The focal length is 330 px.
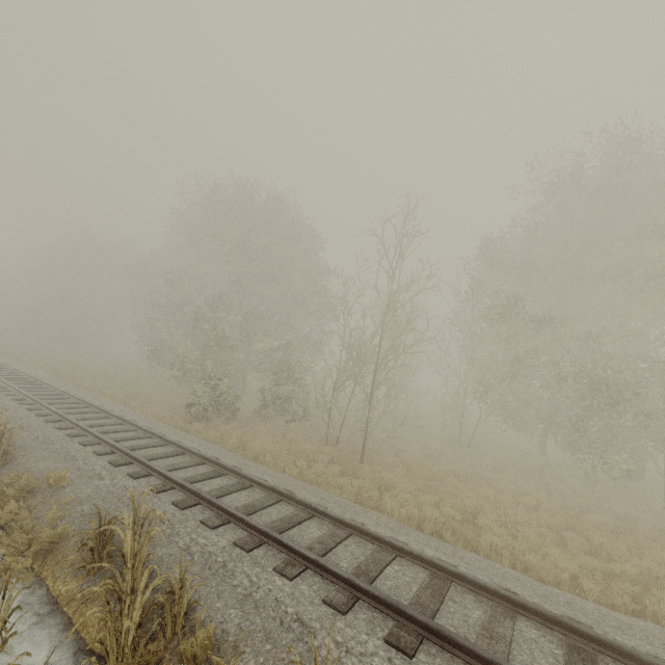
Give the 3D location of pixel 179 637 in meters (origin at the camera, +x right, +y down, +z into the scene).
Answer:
(-1.98, 3.94, 4.29)

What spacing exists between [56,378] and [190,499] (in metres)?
19.4

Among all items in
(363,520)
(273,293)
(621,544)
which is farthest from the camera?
(273,293)

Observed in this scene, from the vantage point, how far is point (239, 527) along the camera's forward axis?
6590 millimetres

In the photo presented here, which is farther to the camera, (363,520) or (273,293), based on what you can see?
(273,293)

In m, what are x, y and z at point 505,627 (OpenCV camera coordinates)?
(2.52, 4.29, 4.85)

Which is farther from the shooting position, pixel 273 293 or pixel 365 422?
pixel 273 293

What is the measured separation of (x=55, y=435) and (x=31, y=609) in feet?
21.7

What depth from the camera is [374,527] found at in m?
7.36

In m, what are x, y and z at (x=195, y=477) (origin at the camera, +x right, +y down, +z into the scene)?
(-3.49, 3.71, 8.50)

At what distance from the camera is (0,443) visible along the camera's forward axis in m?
8.55

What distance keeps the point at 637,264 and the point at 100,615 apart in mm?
19133

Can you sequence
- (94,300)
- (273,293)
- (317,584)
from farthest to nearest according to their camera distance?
(94,300) → (273,293) → (317,584)

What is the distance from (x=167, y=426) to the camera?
13531 millimetres

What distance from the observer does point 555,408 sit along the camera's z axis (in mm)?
16562

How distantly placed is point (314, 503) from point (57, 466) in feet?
21.9

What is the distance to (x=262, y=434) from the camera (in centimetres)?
1463

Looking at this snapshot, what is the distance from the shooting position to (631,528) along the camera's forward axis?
9883mm

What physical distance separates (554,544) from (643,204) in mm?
14555

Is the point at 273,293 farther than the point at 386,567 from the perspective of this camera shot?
Yes

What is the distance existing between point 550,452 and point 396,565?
18154 millimetres

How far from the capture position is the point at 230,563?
218 inches

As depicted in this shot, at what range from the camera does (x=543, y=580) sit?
22.8 ft
